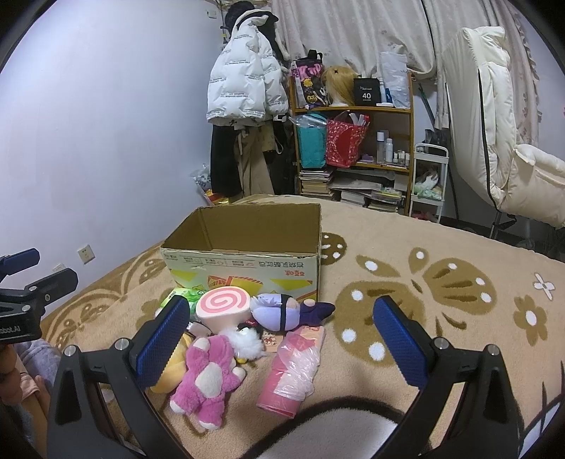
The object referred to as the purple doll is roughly 10.6 centimetres long.
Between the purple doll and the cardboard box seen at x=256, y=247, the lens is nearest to the purple doll.
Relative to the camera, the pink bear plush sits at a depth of 19.5 centimetres.
